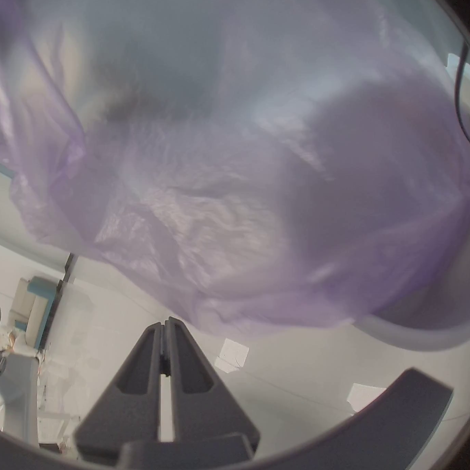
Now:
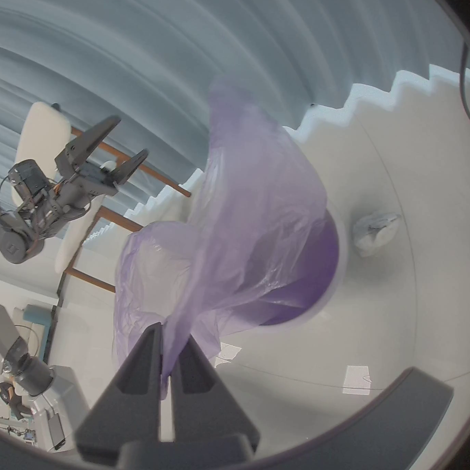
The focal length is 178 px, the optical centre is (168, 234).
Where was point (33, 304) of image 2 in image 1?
[39, 276]
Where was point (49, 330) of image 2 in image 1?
[53, 304]
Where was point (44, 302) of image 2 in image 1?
[50, 275]
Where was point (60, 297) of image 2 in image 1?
[67, 272]
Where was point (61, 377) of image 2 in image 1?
[8, 374]
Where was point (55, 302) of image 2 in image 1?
[62, 276]
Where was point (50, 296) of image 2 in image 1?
[58, 270]
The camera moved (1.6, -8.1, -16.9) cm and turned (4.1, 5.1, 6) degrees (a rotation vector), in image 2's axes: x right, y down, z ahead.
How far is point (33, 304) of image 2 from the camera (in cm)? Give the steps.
In image 1: (39, 276)
Lens distortion: too large to triangulate
Estimated depth ≈ 264.1 cm
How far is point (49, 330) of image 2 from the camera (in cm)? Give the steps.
In image 1: (53, 304)
Lens distortion: too large to triangulate
Estimated depth ≈ 253.7 cm
